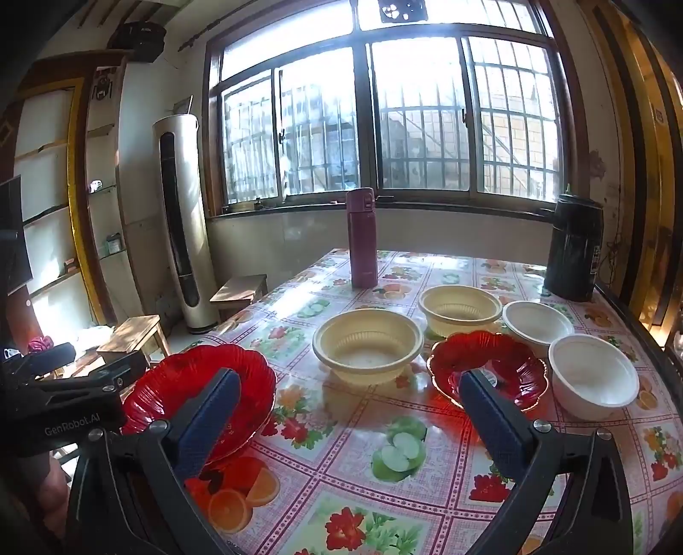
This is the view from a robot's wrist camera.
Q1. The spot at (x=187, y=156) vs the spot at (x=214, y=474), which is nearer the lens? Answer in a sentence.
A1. That would be the spot at (x=214, y=474).

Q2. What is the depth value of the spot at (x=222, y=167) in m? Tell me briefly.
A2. About 1.86 meters.

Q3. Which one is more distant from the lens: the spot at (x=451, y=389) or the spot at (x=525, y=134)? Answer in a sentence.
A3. The spot at (x=525, y=134) is further.

